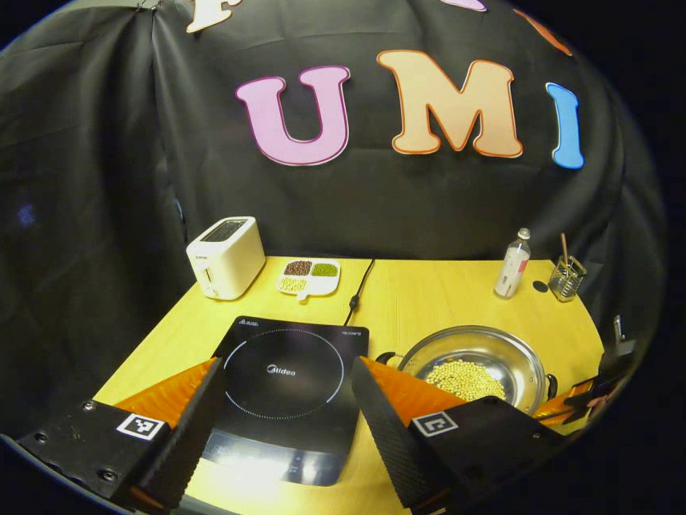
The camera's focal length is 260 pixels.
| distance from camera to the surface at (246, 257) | 56.3 cm |
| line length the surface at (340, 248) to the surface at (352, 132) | 34.5 cm |
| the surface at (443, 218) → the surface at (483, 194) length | 13.7 cm |
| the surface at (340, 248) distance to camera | 69.9 cm |
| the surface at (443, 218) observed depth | 62.6 cm |
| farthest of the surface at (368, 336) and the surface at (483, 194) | The surface at (483, 194) |
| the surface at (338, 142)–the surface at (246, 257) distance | 37.3 cm |
